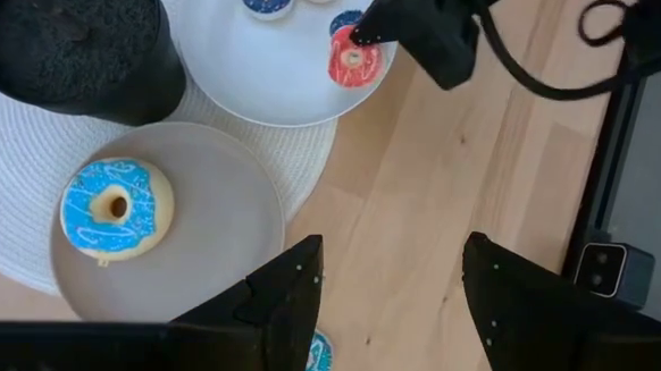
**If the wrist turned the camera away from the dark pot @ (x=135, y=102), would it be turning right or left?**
right

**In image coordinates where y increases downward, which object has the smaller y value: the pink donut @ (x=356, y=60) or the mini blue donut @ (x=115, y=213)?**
the pink donut

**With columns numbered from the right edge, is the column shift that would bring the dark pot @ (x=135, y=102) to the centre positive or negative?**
negative

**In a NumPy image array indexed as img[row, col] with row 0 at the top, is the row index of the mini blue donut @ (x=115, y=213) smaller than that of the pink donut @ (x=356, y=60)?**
no

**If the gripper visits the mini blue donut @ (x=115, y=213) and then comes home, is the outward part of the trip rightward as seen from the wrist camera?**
no

